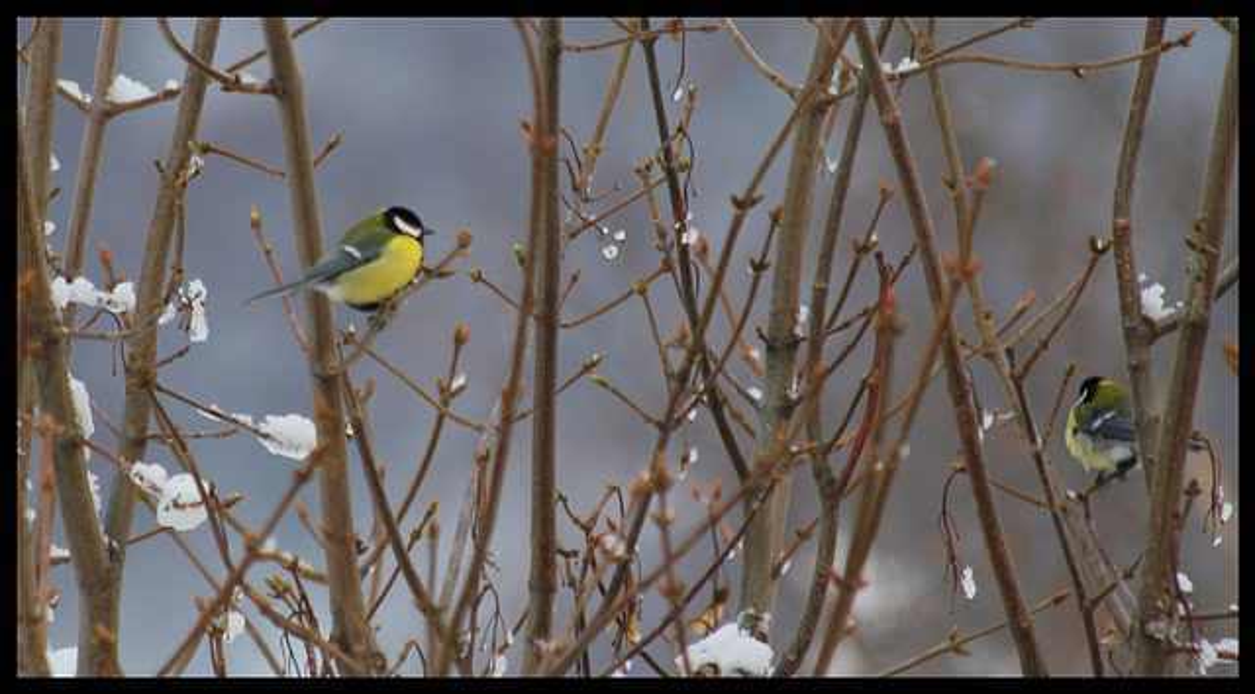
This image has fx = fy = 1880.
Need the great tit near [367, 261]'s length. Probably 0.4 ft.
Which is closer to the camera if you compare the great tit near [367, 261] and the yellow-breasted bird near [1104, 430]? That would be the great tit.
